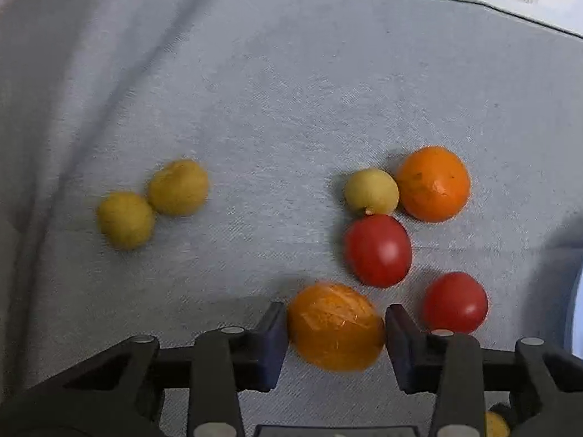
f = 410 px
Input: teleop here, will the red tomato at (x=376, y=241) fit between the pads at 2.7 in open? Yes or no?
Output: yes
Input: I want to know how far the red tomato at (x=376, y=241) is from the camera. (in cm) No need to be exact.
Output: Close to 19 cm.
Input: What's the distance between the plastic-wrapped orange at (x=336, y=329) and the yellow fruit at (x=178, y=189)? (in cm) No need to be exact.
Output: About 10 cm, straight-line.
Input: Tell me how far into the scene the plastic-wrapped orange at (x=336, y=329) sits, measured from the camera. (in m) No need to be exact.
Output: Its depth is about 0.14 m.
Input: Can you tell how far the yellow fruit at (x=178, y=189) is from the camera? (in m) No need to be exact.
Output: About 0.18 m from the camera.
